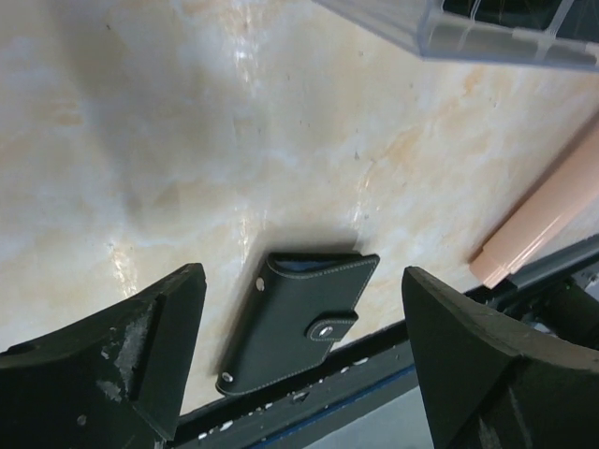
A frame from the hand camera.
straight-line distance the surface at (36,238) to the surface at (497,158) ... 258 mm
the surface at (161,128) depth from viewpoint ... 143 mm
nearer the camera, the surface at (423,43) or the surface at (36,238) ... The surface at (36,238)
